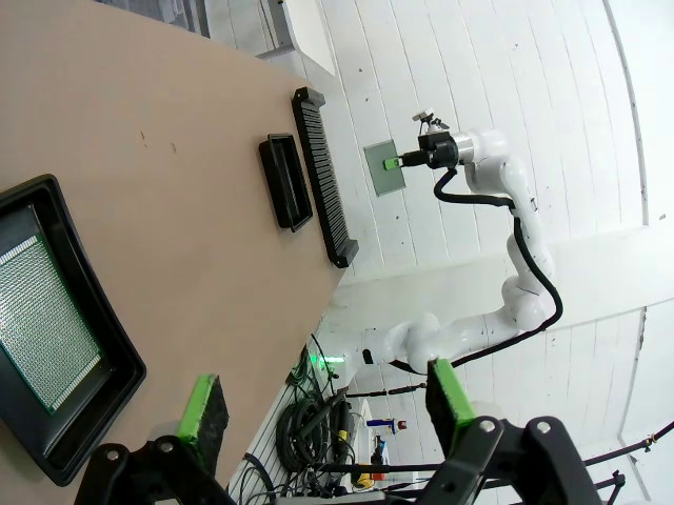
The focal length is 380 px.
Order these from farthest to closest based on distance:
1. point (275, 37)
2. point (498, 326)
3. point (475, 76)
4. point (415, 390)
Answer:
point (415, 390) > point (275, 37) > point (475, 76) > point (498, 326)

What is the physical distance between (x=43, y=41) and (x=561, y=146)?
2261 millimetres

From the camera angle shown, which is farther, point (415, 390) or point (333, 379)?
point (415, 390)

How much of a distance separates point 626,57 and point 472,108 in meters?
1.078

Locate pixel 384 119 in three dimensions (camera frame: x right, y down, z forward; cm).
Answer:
(28.1, -78.5, 205.5)

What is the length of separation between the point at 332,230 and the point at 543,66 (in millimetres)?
1707

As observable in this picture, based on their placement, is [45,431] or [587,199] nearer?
[45,431]

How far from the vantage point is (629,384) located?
79.23 inches

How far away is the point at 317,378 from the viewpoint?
112.6 centimetres

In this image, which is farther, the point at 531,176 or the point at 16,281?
the point at 531,176

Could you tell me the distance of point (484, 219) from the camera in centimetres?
201.7

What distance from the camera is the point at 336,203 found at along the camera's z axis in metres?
1.081

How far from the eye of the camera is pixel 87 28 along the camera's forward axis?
0.934ft

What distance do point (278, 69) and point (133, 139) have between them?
1.927 ft

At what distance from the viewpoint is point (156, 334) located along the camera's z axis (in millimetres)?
359

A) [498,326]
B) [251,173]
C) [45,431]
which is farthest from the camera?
[498,326]

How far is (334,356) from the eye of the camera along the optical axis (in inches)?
45.02

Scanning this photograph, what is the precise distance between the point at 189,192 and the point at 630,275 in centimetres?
233.0

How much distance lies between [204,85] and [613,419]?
3.138 meters

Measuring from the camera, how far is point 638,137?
64.63 inches

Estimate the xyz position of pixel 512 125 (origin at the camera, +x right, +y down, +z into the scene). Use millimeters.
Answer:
(984, -735, 1879)

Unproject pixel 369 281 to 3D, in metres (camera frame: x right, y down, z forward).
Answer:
(0.200, 0.140, 2.253)

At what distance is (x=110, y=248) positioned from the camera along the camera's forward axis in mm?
315
